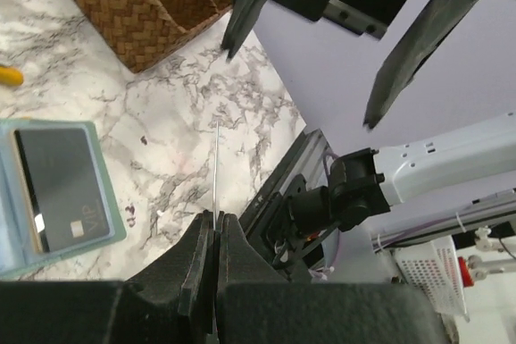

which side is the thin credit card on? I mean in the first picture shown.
left
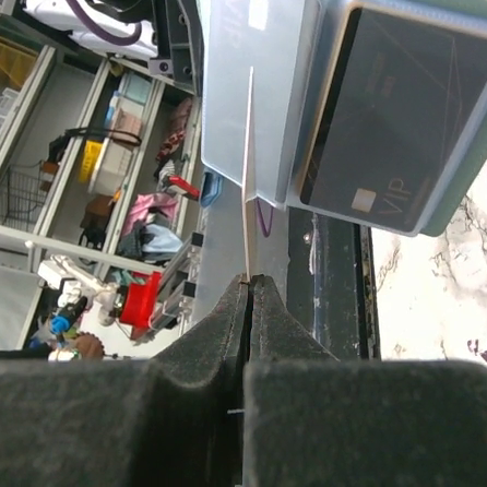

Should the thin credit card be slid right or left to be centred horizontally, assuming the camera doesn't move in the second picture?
left
